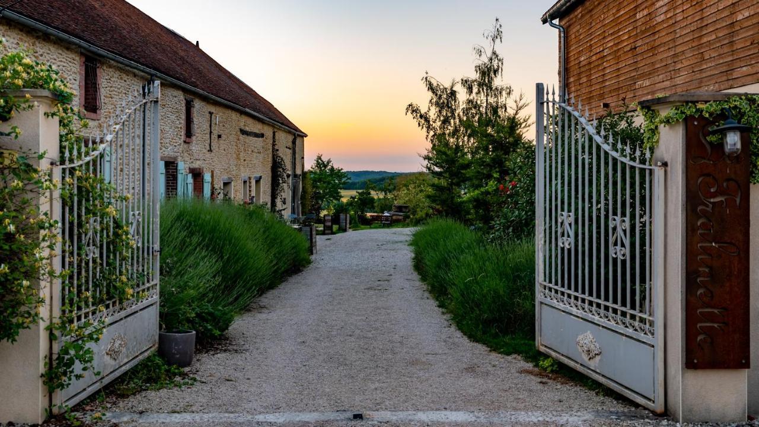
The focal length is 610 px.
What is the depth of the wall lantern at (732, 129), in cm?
387.1
